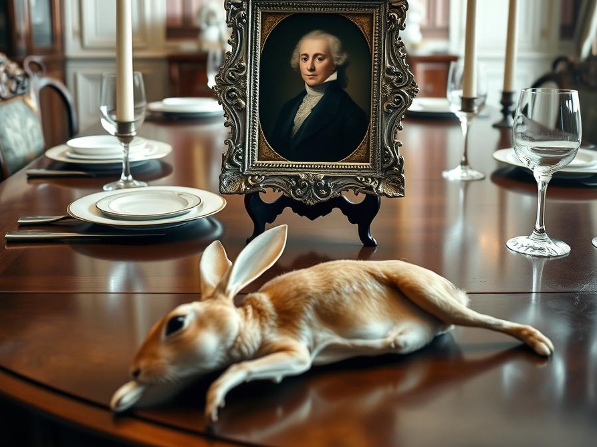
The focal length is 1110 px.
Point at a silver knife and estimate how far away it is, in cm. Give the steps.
Pixel: (72, 236)
Edges: (5, 236), (162, 234)
Size in pixels = sqrt((162 - 5)^2 + (236 - 234)^2) = 157 px
Real size ≈ 21.9 cm
Distance from the camera = focal length * real size / size in pixels = 1110 * 21.9 / 157 = 154.8 cm
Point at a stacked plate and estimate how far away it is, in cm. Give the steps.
Pixel: (147, 207)
Edges: (68, 210), (225, 203)
Size in pixels = sqrt((225 - 68)^2 + (210 - 203)^2) = 157 px
Real size ≈ 23.2 cm
Distance from the camera = focal length * real size / size in pixels = 1110 * 23.2 / 157 = 164.0 cm
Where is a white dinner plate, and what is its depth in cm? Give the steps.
Pixel: (97, 217)
Edges: (69, 213), (224, 206)
Size in pixels = sqrt((224 - 69)^2 + (213 - 206)^2) = 155 px
Real size ≈ 22.6 cm
Distance from the camera = focal length * real size / size in pixels = 1110 * 22.6 / 155 = 161.8 cm
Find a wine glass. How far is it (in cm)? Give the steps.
Pixel: (545, 154)
Edges: (537, 255), (549, 88)
Size in pixels = sqrt((549 - 537)^2 + (255 - 88)^2) = 167 px
Real size ≈ 22.7 cm
Distance from the camera = focal length * real size / size in pixels = 1110 * 22.7 / 167 = 150.9 cm
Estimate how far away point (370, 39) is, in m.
1.51
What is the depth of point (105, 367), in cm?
116.6
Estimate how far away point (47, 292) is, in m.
1.35
